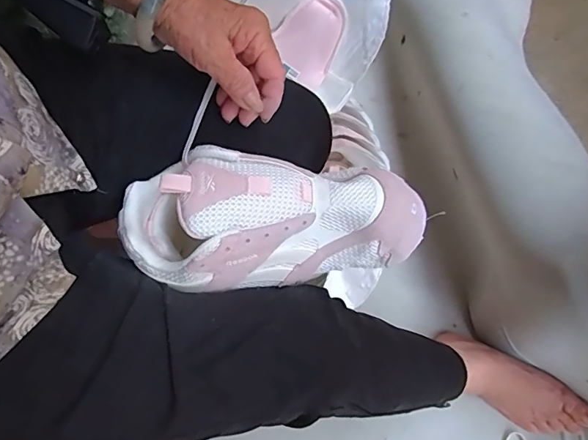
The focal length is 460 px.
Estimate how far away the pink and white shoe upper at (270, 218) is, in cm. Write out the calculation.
Edges: (118, 218), (425, 218)
Actual span ≈ 25.8 cm
Span in pixels = 425 − 118 = 307 px
Depth = focal length × actual span ÷ span in pixels = 460 × 25.8 ÷ 307 = 38.7 cm
